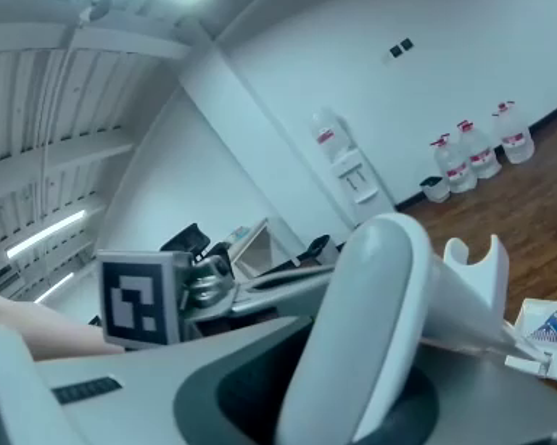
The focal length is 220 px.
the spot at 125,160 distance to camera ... 2.94 metres.
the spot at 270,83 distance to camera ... 1.89 metres.
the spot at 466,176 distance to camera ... 1.43 metres.
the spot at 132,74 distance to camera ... 1.97 metres.
